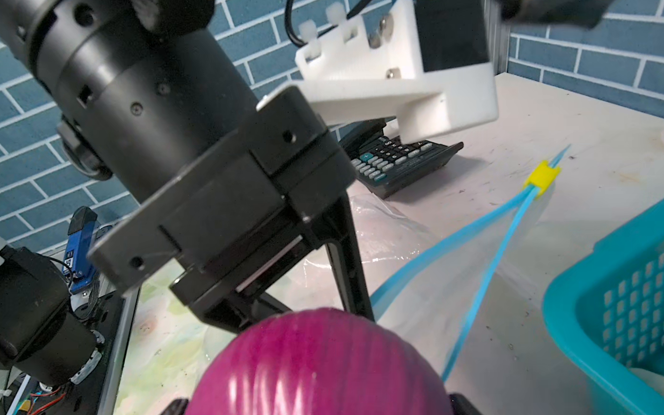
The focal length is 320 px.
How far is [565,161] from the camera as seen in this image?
0.417m

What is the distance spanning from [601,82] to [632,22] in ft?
0.265

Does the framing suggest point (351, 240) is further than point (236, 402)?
Yes

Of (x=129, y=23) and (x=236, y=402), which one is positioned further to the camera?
(x=129, y=23)

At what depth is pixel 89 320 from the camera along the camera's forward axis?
38.0 centimetres

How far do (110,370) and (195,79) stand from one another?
377 mm

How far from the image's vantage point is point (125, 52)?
9.1 centimetres

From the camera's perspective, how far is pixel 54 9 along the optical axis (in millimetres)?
88

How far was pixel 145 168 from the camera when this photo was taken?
0.305ft

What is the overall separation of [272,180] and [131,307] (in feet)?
1.420

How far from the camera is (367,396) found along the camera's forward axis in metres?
0.064

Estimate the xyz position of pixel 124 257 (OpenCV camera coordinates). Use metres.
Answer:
(-0.051, 0.012, 0.075)

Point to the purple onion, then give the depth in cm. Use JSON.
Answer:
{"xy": [319, 405], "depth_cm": 6.1}

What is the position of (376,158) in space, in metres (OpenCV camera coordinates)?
(0.066, -0.066, 0.492)

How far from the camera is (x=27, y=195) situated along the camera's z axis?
1.746 ft

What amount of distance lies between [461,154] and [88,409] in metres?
0.537

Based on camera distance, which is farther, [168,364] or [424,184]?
[424,184]

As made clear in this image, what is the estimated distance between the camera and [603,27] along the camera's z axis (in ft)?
1.625
